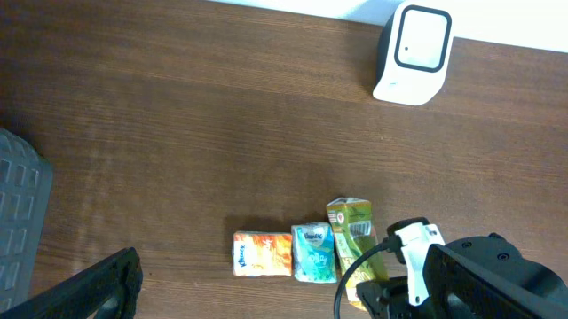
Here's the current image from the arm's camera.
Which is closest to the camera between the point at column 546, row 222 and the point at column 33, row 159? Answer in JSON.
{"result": "point at column 33, row 159"}
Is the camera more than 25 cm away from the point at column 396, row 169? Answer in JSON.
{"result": true}
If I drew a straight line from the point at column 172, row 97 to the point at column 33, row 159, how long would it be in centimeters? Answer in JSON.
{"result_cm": 18.5}
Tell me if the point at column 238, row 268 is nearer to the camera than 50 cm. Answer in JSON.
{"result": true}
